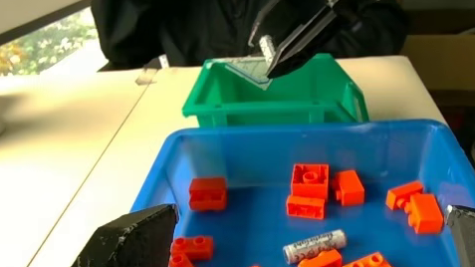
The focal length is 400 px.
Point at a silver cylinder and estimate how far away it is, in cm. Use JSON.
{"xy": [314, 245], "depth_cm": 27.7}
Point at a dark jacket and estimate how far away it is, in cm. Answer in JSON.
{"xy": [158, 6], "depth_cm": 81.0}
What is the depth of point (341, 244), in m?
0.284
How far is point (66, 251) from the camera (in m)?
0.317
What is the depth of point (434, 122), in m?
0.329
